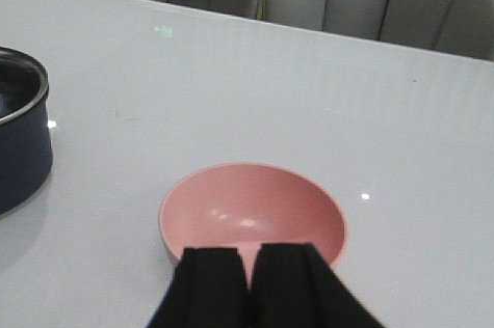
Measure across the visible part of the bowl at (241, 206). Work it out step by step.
Real size ≈ 13.4 cm
Edges: (159, 221), (344, 221)
Apparent size = 344 - 159 = 185 px
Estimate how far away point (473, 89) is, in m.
0.72
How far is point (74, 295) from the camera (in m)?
0.37
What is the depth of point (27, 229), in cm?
42.3
